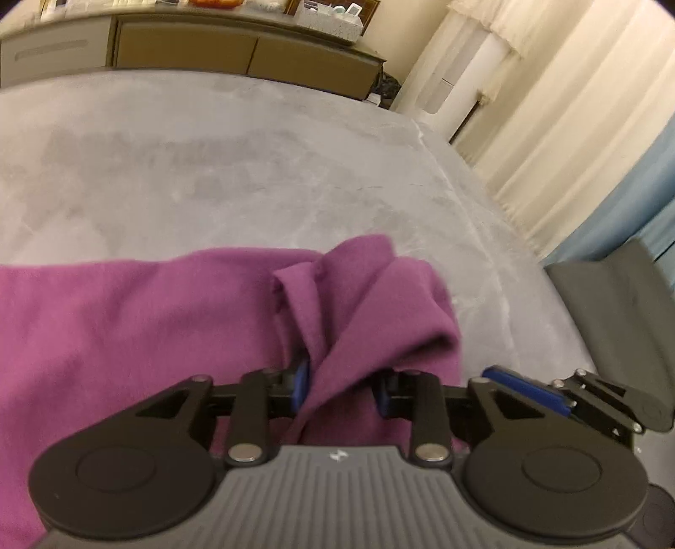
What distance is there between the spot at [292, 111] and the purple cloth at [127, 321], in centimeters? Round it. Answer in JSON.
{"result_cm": 29}
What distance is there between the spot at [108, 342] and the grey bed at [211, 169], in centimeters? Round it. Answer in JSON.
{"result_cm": 15}
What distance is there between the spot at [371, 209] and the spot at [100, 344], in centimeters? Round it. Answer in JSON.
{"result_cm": 22}
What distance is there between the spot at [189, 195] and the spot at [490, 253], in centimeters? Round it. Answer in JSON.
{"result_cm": 28}
